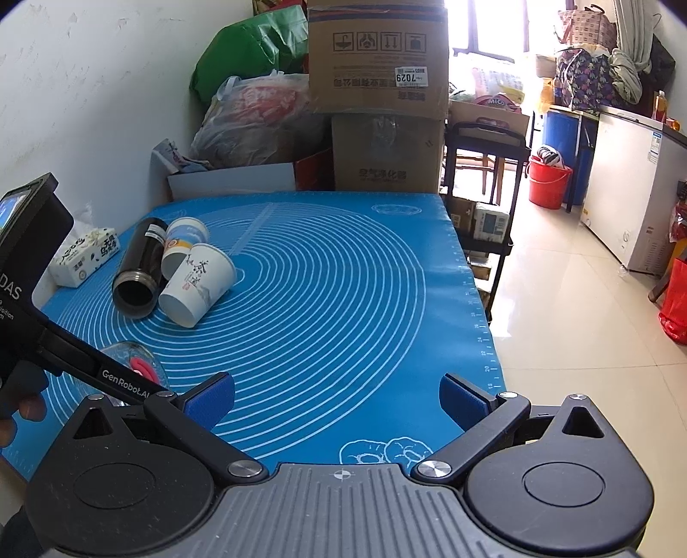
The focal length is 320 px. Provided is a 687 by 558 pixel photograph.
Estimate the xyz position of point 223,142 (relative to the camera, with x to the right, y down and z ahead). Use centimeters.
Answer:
(-29.3, -38.4, 67.4)

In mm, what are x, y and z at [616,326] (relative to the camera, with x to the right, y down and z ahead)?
(1069, 103, 916)

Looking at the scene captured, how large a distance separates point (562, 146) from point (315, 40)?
6.734 ft

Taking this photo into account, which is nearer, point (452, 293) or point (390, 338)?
point (390, 338)

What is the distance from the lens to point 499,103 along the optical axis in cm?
57.1

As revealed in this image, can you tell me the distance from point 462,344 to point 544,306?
99.7 centimetres

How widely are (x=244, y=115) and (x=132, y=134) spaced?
281 millimetres

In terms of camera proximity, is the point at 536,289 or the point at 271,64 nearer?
the point at 271,64

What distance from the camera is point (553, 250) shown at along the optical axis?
137.9 cm

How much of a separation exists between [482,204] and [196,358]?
70.8cm

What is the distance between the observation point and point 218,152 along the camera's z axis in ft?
2.23

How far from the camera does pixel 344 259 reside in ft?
1.40

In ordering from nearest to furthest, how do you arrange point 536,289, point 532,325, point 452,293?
1. point 452,293
2. point 532,325
3. point 536,289

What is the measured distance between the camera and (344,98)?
51.6 centimetres

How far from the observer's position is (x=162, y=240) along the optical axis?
416mm

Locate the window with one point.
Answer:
[490,25]

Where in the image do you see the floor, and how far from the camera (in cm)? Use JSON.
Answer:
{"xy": [558, 309], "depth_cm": 102.9}

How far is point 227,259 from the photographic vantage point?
0.35 metres

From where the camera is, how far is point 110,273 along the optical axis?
0.44 m
